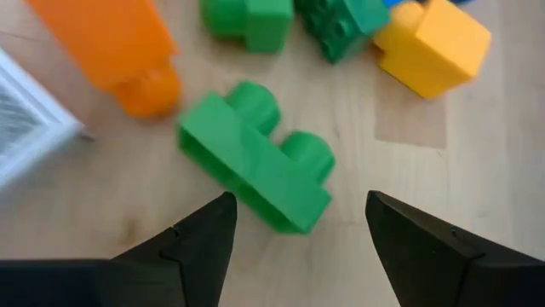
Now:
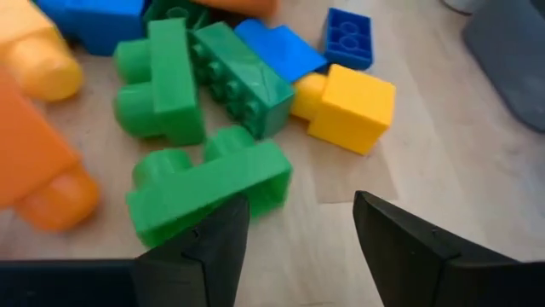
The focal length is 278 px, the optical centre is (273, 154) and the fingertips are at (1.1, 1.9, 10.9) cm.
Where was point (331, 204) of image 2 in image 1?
[386, 142]
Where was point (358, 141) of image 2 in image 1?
[428, 85]
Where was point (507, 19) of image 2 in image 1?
out of view
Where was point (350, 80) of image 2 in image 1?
[449, 17]
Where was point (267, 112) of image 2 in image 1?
[356, 36]
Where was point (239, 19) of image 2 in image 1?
out of view
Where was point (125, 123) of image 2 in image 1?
[211, 14]
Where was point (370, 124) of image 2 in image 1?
[453, 71]
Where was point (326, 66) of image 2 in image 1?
out of view
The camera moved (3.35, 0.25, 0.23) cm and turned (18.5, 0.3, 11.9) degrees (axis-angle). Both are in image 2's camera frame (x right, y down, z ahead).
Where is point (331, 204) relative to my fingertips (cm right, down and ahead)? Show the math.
In image 1: (386, 142)
Lens distortion: small
With the camera's turn undone = (386, 142) rotated by (-18.5, -0.3, -11.9) degrees = (392, 209)
Parallax in x = 392 - 331 = 61 px
Pixels from centre = 392 - 273 = 119 px
Depth = (focal length * move right - pixels from centre * move ahead) / parallax = (278 * 3.35 - 119 * 0.23) / 61 = (931.3 - 27.37) / 61 = 903.93 / 61 = 14.8 cm
Right of the camera = (x - centre x) * depth / focal length = (331 - 273) * 14.8 / 278 = 3.1 cm
Down from the camera = (y - centre y) * depth / focal length = (204 - 154) * 14.8 / 278 = 2.7 cm
Offset = (right, down, depth) - fingertips = (3.1, 2.7, 14.8) - (1.1, 1.9, 10.9) = (2.0, 0.8, 3.9) cm
Between the fingers? no
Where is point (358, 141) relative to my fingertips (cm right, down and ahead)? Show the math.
In image 1: (428, 85)
Lens distortion: small
With the camera's turn undone = (428, 85) rotated by (-18.5, -0.3, -11.9) degrees = (412, 147)
Parallax in x = 412 - 358 = 54 px
Pixels from centre = 412 - 273 = 139 px
Depth = (focal length * move right - pixels from centre * move ahead) / parallax = (278 * 3.35 - 139 * 0.23) / 54 = (931.3 - 31.97) / 54 = 899.33 / 54 = 16.7 cm
Right of the camera = (x - centre x) * depth / focal length = (358 - 273) * 16.7 / 278 = 5.1 cm
Down from the camera = (y - centre y) * depth / focal length = (141 - 154) * 16.7 / 278 = -0.8 cm
Offset = (right, down, depth) - fingertips = (5.1, -0.8, 16.7) - (1.1, 1.9, 10.9) = (4.0, -2.7, 5.8) cm
Between the fingers? no
